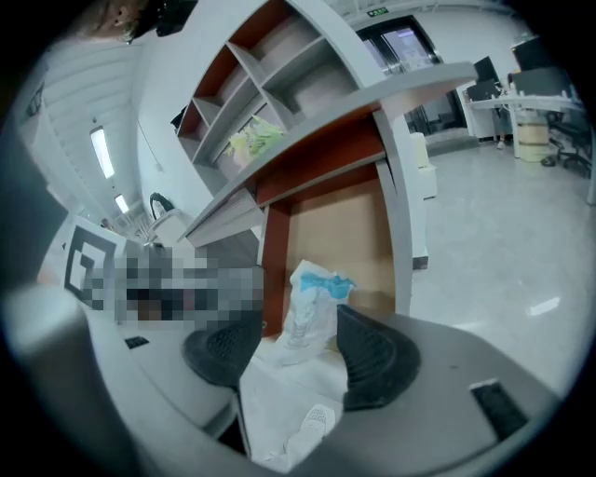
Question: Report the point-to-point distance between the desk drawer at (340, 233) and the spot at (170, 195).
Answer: ~84.8 inches.

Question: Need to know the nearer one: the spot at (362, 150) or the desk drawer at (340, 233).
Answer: The spot at (362, 150).

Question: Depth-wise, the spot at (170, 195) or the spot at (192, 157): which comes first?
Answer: The spot at (192, 157).

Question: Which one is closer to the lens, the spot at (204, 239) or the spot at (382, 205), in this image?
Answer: The spot at (382, 205).

